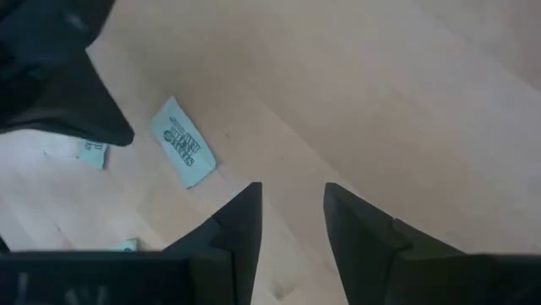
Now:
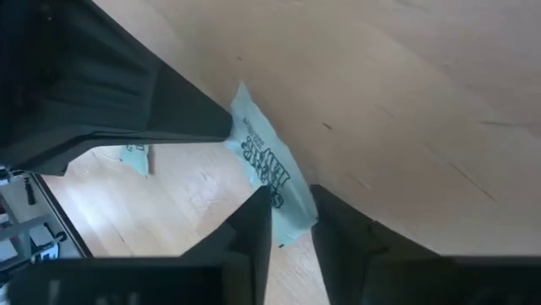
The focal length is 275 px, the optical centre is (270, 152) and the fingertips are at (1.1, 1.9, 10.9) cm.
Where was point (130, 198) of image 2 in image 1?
[78, 187]
